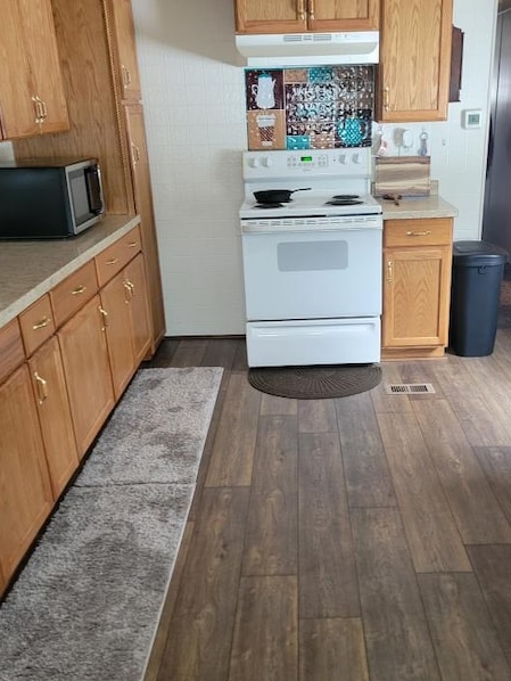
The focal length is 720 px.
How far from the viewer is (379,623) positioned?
82.3 inches

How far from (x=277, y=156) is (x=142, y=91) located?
2.86 ft

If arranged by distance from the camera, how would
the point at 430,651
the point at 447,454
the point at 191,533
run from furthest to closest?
the point at 447,454, the point at 191,533, the point at 430,651

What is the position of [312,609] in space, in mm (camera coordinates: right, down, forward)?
(175, 830, 2168)

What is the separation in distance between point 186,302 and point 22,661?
9.62 feet

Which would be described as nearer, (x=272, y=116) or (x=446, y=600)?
(x=446, y=600)

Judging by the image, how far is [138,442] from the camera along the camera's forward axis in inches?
131

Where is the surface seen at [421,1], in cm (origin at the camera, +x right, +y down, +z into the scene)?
(90, -182, 393)

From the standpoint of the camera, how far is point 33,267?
9.41 feet

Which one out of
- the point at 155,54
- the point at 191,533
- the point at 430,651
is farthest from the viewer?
the point at 155,54

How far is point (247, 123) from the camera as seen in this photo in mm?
4363

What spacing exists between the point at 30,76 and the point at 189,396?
66.9 inches

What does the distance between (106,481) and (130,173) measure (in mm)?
1812

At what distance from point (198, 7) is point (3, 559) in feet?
10.7

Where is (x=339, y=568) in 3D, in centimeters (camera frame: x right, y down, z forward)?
(28, 77, 236)

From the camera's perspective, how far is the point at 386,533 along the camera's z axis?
254 centimetres

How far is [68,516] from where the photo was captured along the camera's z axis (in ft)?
9.06

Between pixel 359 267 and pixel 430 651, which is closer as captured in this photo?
pixel 430 651

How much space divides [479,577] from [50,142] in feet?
10.3

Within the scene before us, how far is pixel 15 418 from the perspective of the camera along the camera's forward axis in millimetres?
2364

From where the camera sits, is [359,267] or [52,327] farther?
[359,267]

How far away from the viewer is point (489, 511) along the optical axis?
8.63 ft

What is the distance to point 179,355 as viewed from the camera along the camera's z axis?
450cm
